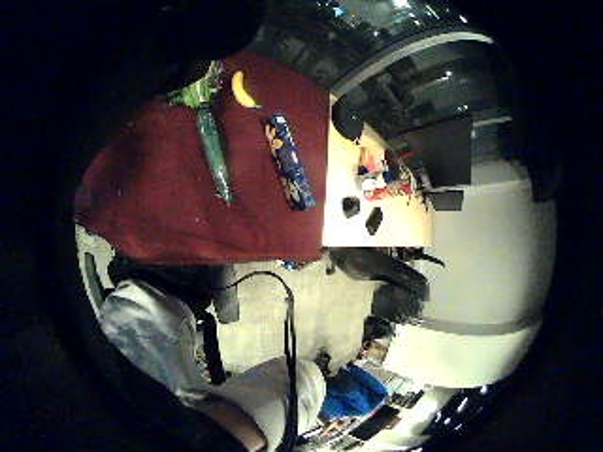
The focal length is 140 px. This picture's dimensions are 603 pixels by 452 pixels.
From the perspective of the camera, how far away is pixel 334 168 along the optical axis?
0.569 m

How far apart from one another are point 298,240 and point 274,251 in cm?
8.0

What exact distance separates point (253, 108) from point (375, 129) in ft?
2.782

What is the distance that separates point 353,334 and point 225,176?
9.144ft

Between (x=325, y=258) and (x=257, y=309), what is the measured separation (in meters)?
0.874

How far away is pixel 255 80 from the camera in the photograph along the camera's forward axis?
36.8cm

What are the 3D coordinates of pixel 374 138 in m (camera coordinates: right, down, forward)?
(0.439, -0.428, 0.813)

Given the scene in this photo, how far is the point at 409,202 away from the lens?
1011 mm

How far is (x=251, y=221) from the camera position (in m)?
0.344

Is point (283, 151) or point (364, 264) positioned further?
point (364, 264)

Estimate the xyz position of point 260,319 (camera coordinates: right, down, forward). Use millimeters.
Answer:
(-422, 1105, 1152)

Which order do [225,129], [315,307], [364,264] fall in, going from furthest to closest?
[315,307] > [364,264] > [225,129]

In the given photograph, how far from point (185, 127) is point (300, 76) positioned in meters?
0.514

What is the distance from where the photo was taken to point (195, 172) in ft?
0.868

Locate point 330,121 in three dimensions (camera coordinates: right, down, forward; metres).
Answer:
(0.118, -0.382, 0.594)

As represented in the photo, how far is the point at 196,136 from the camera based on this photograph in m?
0.265

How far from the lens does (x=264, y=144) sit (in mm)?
376

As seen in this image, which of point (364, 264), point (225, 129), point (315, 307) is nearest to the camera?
point (225, 129)

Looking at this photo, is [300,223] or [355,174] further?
[355,174]

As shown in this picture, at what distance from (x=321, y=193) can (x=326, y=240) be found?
0.567ft

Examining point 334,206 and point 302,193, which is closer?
point 302,193

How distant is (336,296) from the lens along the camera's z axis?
5.308 feet

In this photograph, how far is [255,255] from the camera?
340 millimetres
